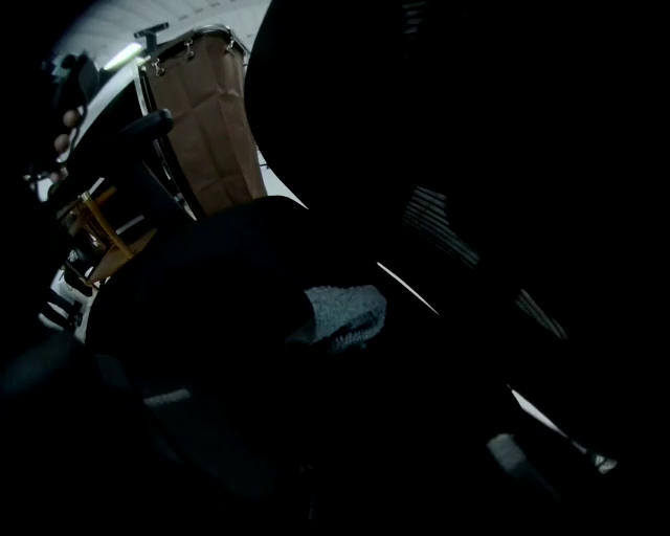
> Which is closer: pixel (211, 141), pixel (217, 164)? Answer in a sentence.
Between pixel (217, 164) and pixel (211, 141), the nearer to the camera turns out to be pixel (211, 141).
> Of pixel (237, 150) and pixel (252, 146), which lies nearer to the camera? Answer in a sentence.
Weighing pixel (237, 150) against pixel (252, 146) for camera distance, the nearer is pixel (237, 150).
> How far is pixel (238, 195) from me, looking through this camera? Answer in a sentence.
From the viewpoint of this photo, pixel (238, 195) is 60.0cm away.
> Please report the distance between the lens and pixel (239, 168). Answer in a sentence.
The camera sees pixel (239, 168) at a depth of 50.6cm.
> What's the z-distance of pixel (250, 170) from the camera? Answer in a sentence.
From the viewpoint of this photo, pixel (250, 170) is 58.6cm away.
